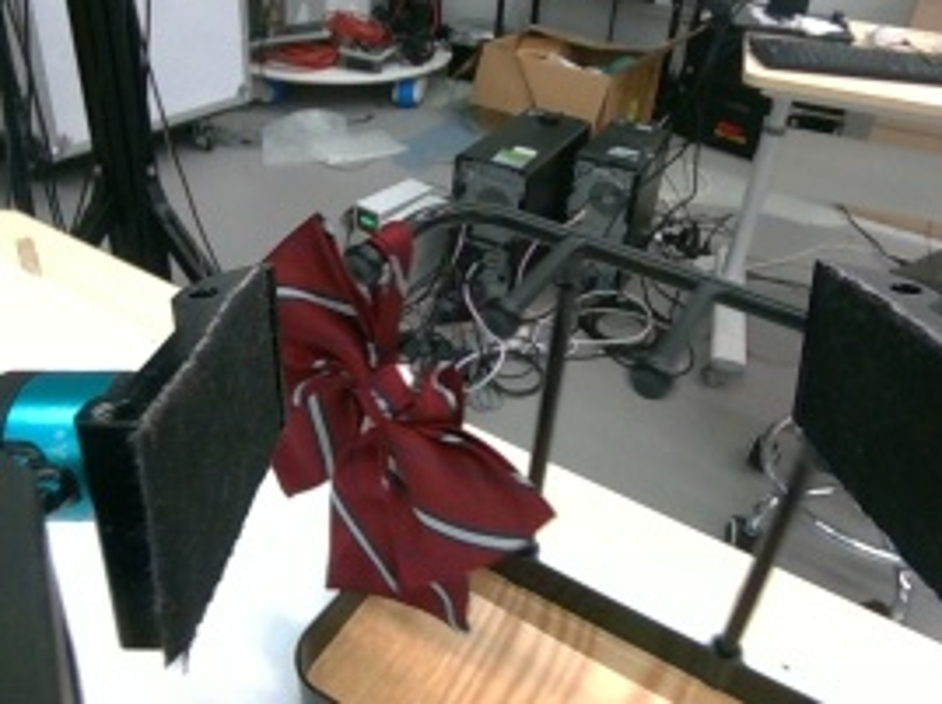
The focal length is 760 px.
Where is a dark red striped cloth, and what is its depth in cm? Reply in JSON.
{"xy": [439, 509], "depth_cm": 24.5}
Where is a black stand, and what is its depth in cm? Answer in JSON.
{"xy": [131, 218], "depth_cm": 136.5}
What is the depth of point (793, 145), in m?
1.642
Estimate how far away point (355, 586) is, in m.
0.287
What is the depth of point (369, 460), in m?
0.264
